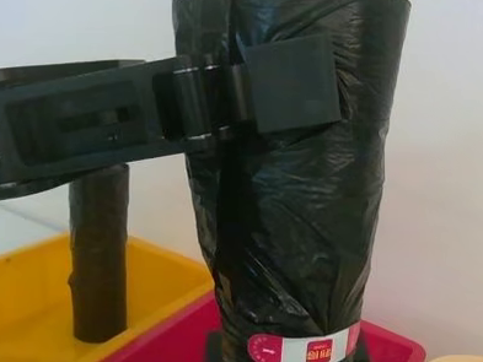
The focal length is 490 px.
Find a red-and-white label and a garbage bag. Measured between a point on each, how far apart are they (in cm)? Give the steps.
Red-and-white label: pixel (277, 352), depth: about 13.1 cm
Garbage bag: pixel (284, 200), depth: about 11.1 cm
Gap across the image: about 4.0 cm
Depth gap = 13.1 - 11.1 = 2.0 cm
Distance = sqrt(gap across the image^2 + depth gap^2) = sqrt(4.0^2 + 2.0^2) = 4.5 cm
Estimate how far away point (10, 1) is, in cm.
55.6
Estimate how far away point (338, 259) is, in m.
0.120
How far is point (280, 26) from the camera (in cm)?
9.6
